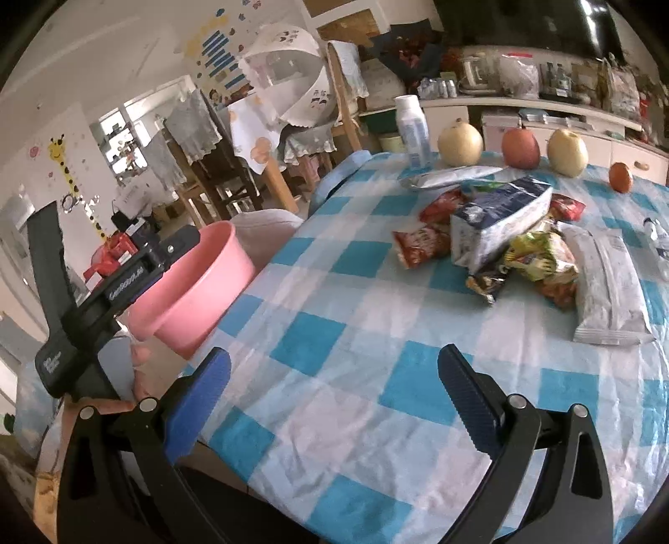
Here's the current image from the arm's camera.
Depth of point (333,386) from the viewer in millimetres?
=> approximately 185 millimetres
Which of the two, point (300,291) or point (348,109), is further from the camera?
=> point (348,109)
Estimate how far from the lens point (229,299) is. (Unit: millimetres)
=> approximately 306 millimetres
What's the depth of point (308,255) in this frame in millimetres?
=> approximately 325 millimetres
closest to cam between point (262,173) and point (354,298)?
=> point (354,298)
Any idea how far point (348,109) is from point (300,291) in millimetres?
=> approximately 1311 millimetres
